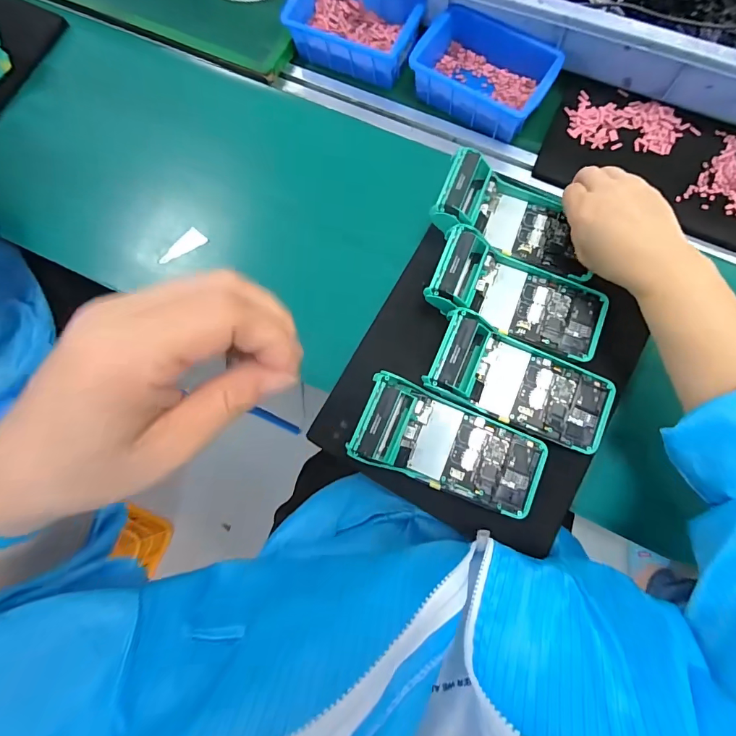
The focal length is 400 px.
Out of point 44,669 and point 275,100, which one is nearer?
point 44,669

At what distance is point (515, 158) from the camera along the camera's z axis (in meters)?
0.432

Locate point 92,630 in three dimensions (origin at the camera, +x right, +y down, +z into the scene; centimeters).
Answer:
(-13.4, 12.7, 22.4)

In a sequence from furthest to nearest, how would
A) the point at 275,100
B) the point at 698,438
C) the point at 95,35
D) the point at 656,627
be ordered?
the point at 275,100 → the point at 95,35 → the point at 698,438 → the point at 656,627

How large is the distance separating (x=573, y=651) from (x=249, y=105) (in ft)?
2.595

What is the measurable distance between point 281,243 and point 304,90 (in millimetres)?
327

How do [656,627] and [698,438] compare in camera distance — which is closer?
[656,627]

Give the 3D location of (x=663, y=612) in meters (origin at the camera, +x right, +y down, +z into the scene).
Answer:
(0.187, 0.151, 0.252)

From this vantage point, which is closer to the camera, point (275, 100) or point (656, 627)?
point (656, 627)

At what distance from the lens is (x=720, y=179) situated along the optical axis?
0.382m

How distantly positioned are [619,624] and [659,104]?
1.652ft

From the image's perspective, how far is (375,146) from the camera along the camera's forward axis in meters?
0.700

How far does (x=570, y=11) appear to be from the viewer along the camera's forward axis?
1.137 feet

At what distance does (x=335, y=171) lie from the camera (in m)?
0.716

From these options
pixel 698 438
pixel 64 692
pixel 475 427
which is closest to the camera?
pixel 64 692

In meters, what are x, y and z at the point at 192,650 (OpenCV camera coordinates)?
(-0.089, 0.143, 0.232)

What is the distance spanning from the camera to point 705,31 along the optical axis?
35.7 cm

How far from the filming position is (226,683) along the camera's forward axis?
8.39 inches

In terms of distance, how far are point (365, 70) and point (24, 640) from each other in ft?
1.790

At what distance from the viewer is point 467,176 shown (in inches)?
13.91

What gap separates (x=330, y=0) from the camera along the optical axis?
0.446 m

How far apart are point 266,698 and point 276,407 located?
0.611 meters

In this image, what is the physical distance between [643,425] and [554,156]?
11.83 inches
